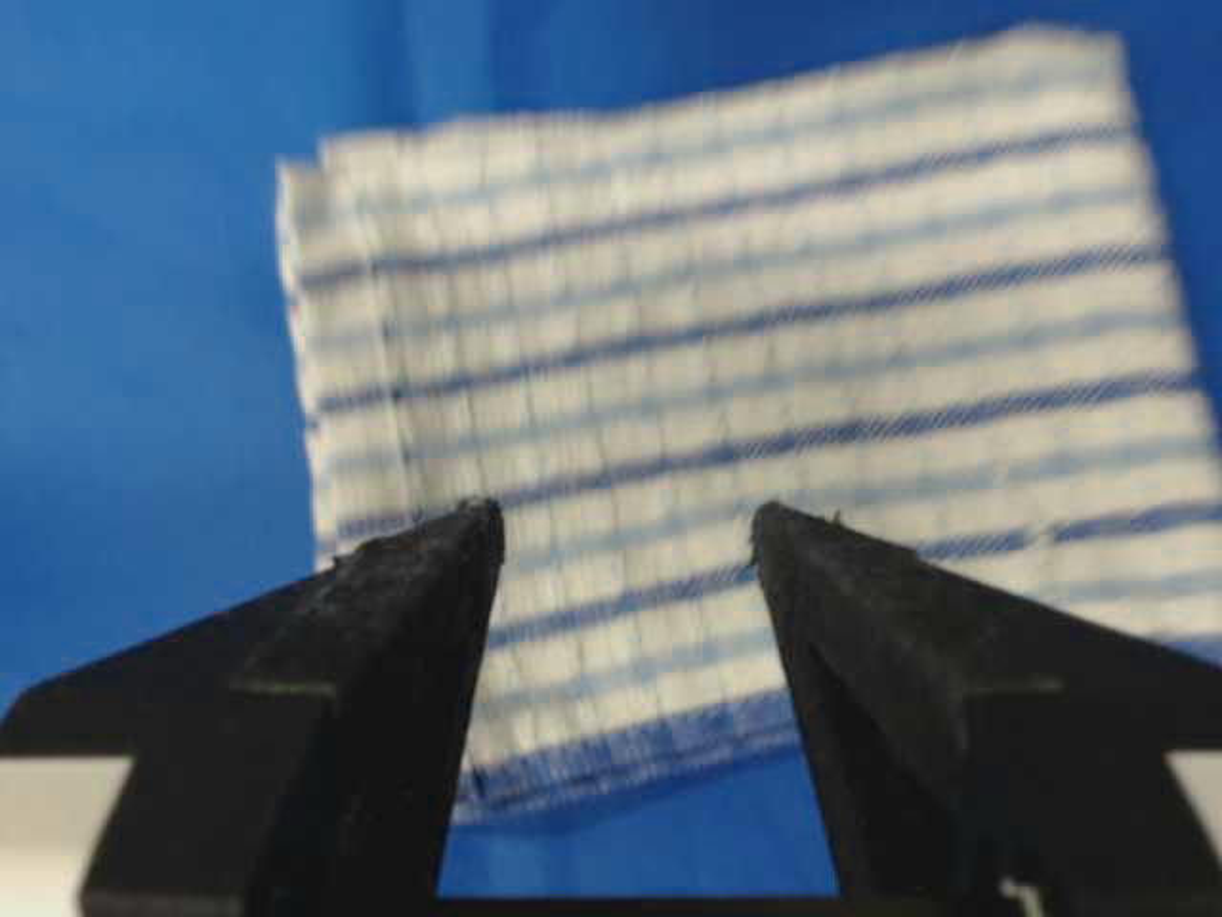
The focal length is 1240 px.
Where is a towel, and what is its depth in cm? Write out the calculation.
Position in the image: (871, 295)
Edge pixels: (313, 492), (1192, 353)
Size in the image = sqrt((1192 - 313)**2 + (492 - 353)**2) = 890 px
Actual size ~ 18.4 cm
Distance from the camera = focal length * actual size / size in the image = 1240 * 18.4 / 890 = 25.6 cm
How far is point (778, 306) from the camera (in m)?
0.26
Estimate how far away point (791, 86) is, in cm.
27.3
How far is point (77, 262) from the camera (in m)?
0.28
